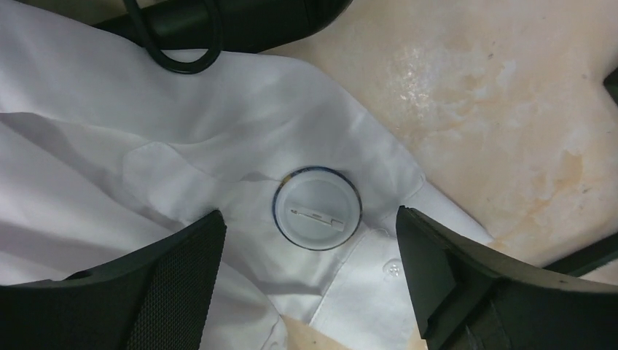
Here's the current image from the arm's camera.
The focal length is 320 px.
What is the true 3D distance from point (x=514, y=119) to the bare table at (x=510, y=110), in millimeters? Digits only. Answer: 5
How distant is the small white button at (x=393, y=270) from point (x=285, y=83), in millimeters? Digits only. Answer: 112
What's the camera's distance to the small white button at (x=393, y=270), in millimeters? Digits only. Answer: 168
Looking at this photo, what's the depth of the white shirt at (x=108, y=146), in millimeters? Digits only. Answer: 137
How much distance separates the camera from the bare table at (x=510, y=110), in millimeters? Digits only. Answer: 150
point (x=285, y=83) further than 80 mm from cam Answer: Yes.
